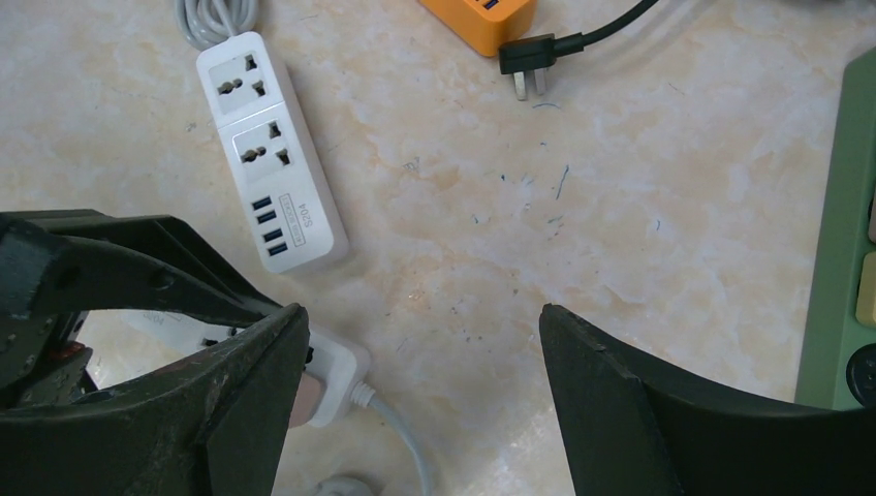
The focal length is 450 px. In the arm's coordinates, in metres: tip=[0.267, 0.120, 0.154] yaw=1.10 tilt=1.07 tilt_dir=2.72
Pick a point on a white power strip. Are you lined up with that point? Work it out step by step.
White power strip: at (287, 200)
Where the gripper would land, going straight down: (449, 326)
Offset right in the picture: about -0.099 m
Offset up in the picture: about 0.076 m
Picture right, in the arm's axes = (cos(yaw), sin(yaw)) = (cos(1.10), sin(1.10)) = (0.454, 0.891)
Picture up, in the arm's axes = (-sin(yaw), cos(yaw)) = (-0.891, 0.454)
Move = offset right * picture right + offset up * picture up = -0.099 * (0.454, 0.891) + 0.076 * (-0.891, 0.454) = (-0.113, -0.054) m
New position = tip + move = (0.267, 0.120) + (-0.113, -0.054) = (0.154, 0.066) m
Length of the move = sqrt((-0.113)^2 + (-0.054)^2) = 0.125 m
Lined up (within 0.02 m)? 0.125 >= 0.02, so no
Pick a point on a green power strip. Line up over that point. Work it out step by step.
Green power strip: at (838, 336)
Where the gripper would land, going straight down: (449, 326)
Offset right in the picture: about 0.214 m
Offset up in the picture: about -0.007 m
Picture right, in the arm's axes = (cos(yaw), sin(yaw)) = (cos(1.10), sin(1.10)) = (0.454, 0.891)
Picture up, in the arm's axes = (-sin(yaw), cos(yaw)) = (-0.891, 0.454)
Move = offset right * picture right + offset up * picture up = 0.214 * (0.454, 0.891) + (-0.007) * (-0.891, 0.454) = (0.103, 0.187) m
New position = tip + move = (0.267, 0.120) + (0.103, 0.187) = (0.370, 0.307) m
Length of the move = sqrt(0.103^2 + 0.187^2) = 0.213 m
Lined up before the move (within 0.02 m)? 0.213 >= 0.02, so no
